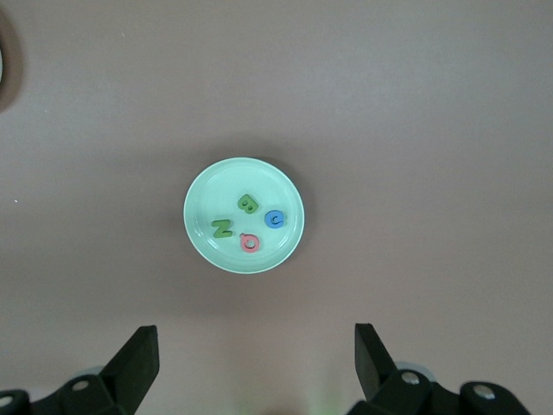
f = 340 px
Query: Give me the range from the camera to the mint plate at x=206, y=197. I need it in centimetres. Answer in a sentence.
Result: The camera is separated from the mint plate at x=206, y=197 by 56.3 cm.
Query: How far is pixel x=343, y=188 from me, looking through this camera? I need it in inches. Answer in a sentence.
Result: Pixel x=343, y=188 is at a depth of 21.6 in.
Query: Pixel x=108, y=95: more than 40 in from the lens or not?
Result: no
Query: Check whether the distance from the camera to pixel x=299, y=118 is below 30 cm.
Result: no
